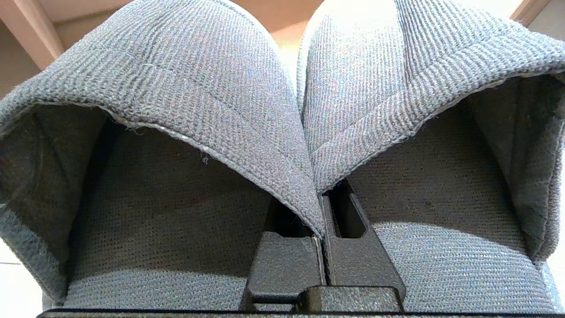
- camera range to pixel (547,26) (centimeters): 87.5
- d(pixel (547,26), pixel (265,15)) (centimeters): 93.2
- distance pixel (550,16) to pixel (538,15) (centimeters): 3.0
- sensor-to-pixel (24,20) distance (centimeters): 55.3
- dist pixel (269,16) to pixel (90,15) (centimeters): 65.7
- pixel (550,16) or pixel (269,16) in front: pixel (550,16)
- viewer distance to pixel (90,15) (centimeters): 102.9
